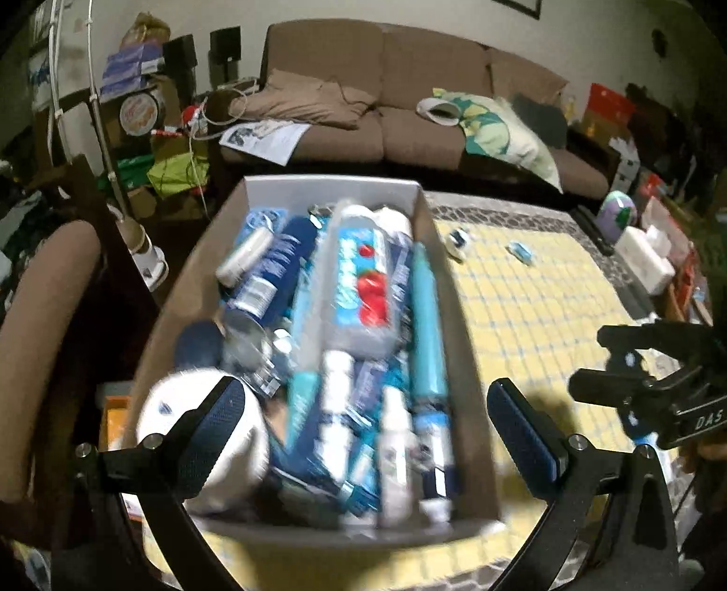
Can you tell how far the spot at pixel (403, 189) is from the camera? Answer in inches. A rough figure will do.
Roughly 15in

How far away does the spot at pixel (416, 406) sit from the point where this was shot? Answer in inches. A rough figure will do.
Roughly 9in

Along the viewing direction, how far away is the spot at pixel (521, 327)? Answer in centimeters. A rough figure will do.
Roughly 36cm

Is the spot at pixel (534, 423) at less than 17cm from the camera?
Yes

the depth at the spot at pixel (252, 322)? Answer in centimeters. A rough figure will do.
Roughly 23cm

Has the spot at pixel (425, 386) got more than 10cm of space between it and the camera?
Yes

